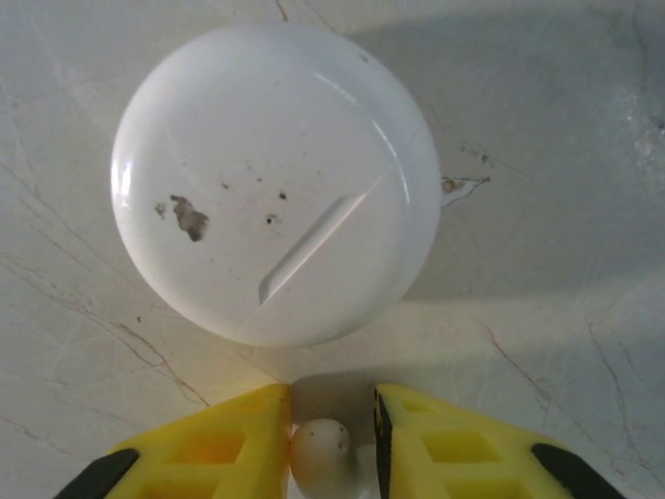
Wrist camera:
Question: Does the round white pebble-like case at pixel (274, 182) come in narrower than 0.024 m? Return a boolean.
Answer: false

Question: Against the round white pebble-like case at pixel (274, 182), is the tiny white plastic earbud nearer to or farther from the camera? Reply closer or farther.
Answer: farther

Question: Judging by the image, which way, down or up, should the tiny white plastic earbud go to reach the round white pebble-like case at pixel (274, 182)?
Answer: up

